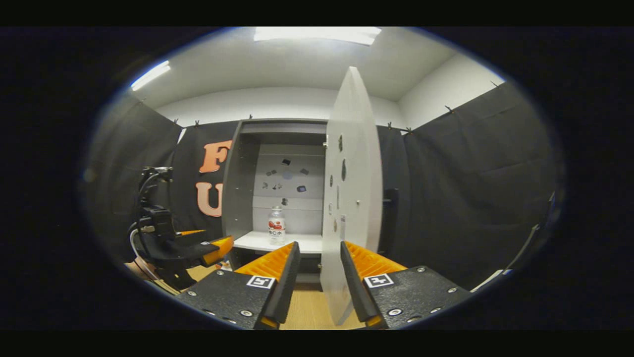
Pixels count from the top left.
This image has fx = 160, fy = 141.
the point at column 411, row 84 depth estimate (metres): 1.66
the point at column 383, row 168 observed depth (metres): 1.19
sensor-to-point at column 248, row 183 distance (metres): 0.77
the point at column 383, row 168 distance from the point at column 387, row 76 (metres): 1.72
the point at column 387, row 76 depth value (metres): 1.61
the point at column 368, row 83/the point at column 286, row 166 closer to camera: point at column 286, row 166
viewer distance to the point at column 198, row 100 (metres): 1.54
